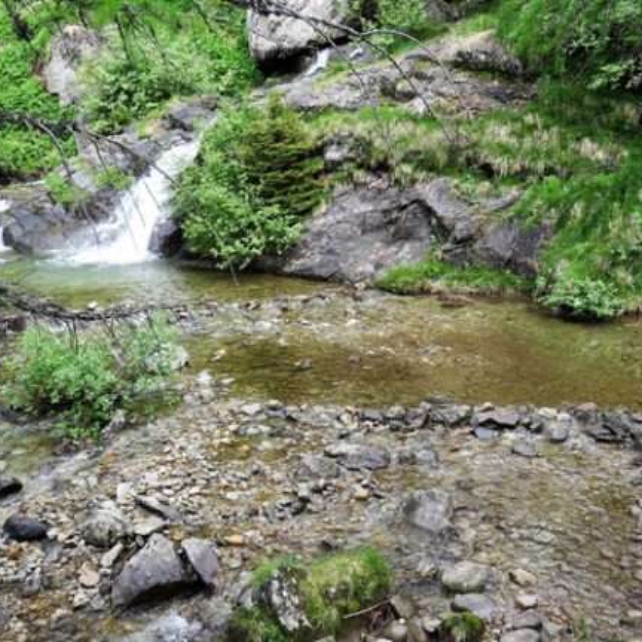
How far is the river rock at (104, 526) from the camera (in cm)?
482.0
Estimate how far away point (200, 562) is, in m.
4.398
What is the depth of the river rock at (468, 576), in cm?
420.7
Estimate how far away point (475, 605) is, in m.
3.986
